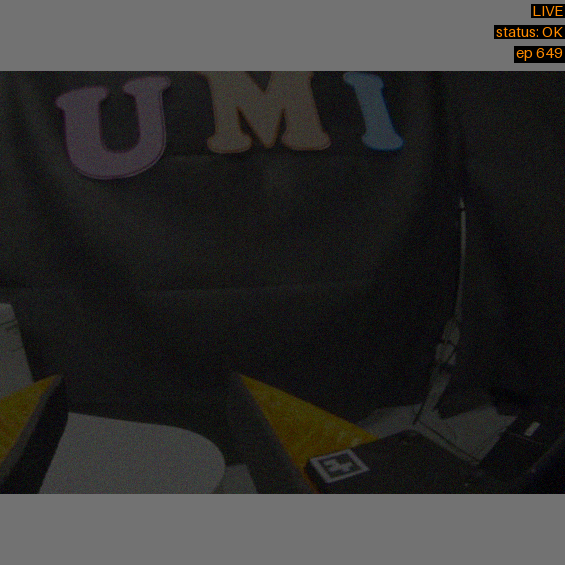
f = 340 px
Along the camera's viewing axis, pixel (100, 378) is 0.76 metres out.
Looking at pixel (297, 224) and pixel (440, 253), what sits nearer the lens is pixel (297, 224).
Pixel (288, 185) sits 0.82 metres from the camera.
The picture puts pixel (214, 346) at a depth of 0.83 metres.
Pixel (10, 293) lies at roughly 0.65 metres from the camera.
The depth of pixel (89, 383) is 0.75 metres.
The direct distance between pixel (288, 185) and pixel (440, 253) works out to 0.59 metres.
